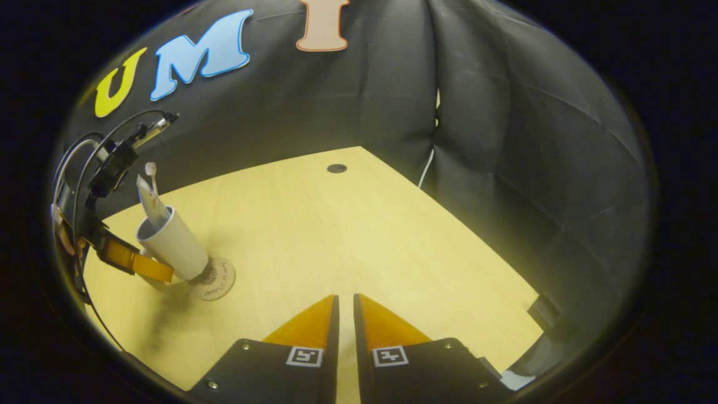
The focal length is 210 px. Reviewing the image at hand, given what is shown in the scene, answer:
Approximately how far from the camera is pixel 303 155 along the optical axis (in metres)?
0.619

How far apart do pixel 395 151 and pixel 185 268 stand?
2.180 feet

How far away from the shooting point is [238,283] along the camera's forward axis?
0.223 metres

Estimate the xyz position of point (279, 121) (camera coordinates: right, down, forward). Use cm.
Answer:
(-21.6, -26.5, 51.3)

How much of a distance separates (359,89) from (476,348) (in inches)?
27.24

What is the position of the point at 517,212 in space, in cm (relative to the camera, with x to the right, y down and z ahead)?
(45.2, 1.6, 45.8)

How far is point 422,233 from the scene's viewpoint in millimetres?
331

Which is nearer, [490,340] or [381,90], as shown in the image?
[490,340]

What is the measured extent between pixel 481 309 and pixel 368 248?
0.196 m

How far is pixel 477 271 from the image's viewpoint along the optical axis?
25.8cm

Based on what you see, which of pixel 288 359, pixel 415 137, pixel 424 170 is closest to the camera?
pixel 288 359

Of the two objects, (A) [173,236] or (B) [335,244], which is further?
(B) [335,244]

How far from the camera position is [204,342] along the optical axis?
0.428 ft

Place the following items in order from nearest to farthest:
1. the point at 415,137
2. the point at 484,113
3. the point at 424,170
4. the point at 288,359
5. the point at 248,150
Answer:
the point at 288,359
the point at 484,113
the point at 248,150
the point at 415,137
the point at 424,170

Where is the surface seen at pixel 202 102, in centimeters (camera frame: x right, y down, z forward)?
(-40.9, -32.8, 37.2)

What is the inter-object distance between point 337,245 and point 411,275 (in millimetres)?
119

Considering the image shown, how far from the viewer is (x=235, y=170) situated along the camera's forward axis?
54.9 centimetres

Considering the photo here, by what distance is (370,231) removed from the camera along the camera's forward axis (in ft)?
1.088

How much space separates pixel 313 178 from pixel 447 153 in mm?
430

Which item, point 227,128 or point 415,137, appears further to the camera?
point 415,137

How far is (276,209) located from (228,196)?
16.0 centimetres

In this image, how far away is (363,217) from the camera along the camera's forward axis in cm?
36.3

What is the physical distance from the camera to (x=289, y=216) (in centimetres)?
35.9
